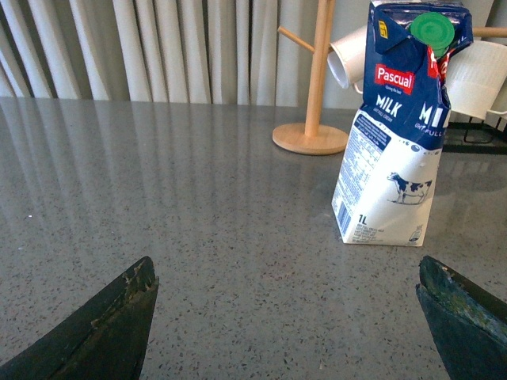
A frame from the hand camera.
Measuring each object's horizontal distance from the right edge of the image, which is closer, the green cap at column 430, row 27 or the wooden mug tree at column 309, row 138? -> The green cap
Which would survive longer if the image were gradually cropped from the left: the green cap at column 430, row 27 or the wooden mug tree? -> The green cap
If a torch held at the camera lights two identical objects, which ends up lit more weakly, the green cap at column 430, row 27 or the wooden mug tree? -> The wooden mug tree
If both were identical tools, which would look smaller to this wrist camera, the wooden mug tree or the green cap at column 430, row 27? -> The wooden mug tree
